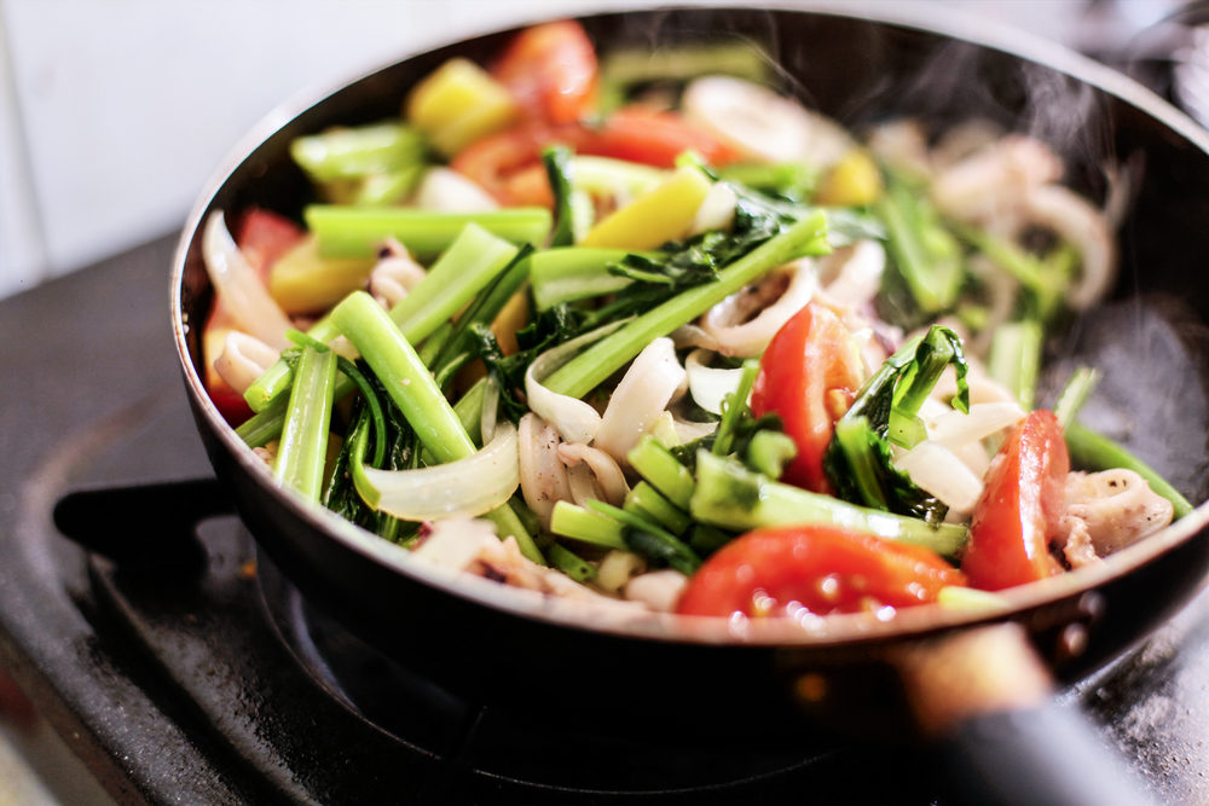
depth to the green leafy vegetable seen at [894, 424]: 347 mm.
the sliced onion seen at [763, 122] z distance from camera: 494 mm.
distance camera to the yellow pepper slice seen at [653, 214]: 394 mm.
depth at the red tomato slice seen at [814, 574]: 307 mm.
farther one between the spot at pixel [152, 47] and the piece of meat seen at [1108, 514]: The spot at pixel [152, 47].
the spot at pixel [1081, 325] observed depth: 472 mm.
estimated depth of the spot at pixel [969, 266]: 485 mm.
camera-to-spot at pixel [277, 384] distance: 361 mm.
